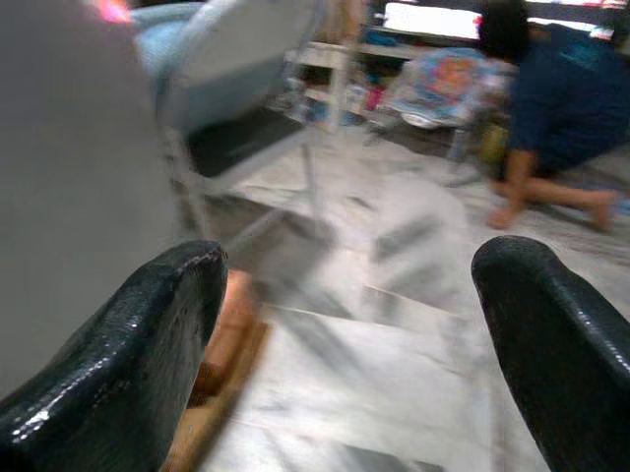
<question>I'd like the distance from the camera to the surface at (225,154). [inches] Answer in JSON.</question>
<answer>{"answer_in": 35.8}</answer>
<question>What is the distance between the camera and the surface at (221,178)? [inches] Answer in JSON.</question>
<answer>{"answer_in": 33.8}</answer>
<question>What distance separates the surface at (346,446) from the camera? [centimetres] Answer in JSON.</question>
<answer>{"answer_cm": 81.8}</answer>
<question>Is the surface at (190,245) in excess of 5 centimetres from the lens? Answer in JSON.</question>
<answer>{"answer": true}</answer>
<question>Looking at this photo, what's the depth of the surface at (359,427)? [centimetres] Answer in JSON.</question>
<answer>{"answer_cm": 84.6}</answer>
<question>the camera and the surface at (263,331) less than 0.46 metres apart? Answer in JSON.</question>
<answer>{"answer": false}</answer>
